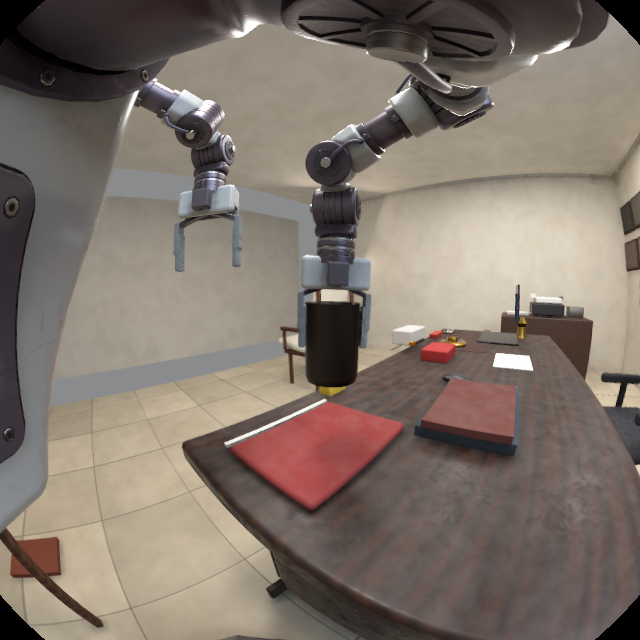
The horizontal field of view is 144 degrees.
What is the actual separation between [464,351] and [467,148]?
2835 mm

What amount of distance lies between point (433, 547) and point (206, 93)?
289.2 centimetres

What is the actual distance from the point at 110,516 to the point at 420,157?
466.9 centimetres

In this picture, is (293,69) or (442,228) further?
(442,228)

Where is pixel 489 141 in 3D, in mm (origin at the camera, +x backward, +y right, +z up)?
(-2070, 2070, 2180)

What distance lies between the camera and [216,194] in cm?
38.8

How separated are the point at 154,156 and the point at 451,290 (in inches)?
188.37

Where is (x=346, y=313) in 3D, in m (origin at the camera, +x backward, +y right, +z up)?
(-0.404, 0.042, 0.010)

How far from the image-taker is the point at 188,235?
168.78 inches

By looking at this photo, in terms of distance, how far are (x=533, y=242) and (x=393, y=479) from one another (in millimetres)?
4116

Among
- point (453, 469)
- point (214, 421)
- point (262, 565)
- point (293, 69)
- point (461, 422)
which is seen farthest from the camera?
point (214, 421)

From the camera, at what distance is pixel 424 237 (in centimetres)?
396.2

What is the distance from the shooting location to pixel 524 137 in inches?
68.44

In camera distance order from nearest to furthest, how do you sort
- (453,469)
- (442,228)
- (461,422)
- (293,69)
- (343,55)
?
(453,469)
(461,422)
(343,55)
(293,69)
(442,228)

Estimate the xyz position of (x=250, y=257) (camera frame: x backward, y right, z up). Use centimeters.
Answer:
(-541.8, -155.1, 139.5)

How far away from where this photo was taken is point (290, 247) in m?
6.277

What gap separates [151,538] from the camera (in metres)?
0.716

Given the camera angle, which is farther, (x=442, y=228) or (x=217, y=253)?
(x=217, y=253)

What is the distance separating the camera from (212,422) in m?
2.043

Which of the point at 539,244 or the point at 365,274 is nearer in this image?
the point at 365,274

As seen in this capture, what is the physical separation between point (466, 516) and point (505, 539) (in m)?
0.081

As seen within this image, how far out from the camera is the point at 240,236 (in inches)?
16.53

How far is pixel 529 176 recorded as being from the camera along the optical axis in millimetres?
2528
